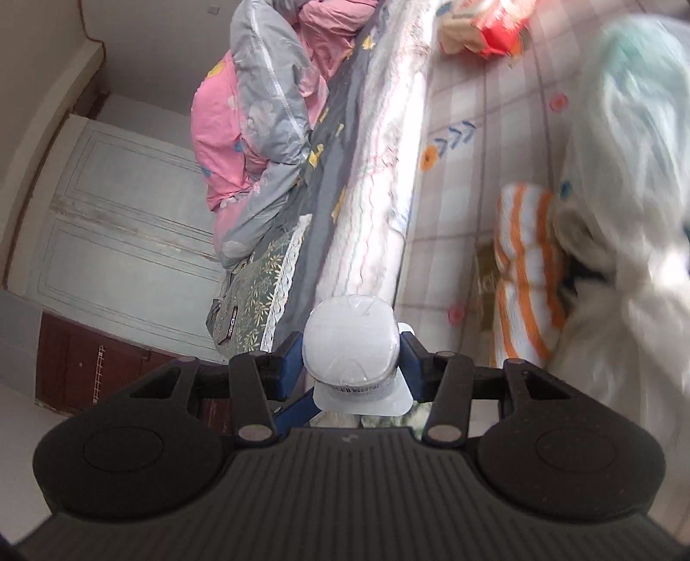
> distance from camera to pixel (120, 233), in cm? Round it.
The depth is 212 cm.
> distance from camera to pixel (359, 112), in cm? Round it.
The depth is 56 cm.
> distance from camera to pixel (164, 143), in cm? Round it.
The depth is 236 cm.
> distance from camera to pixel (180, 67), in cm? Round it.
The depth is 228 cm.
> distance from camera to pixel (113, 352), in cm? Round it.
The depth is 196 cm.
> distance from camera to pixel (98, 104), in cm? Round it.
The depth is 245 cm.
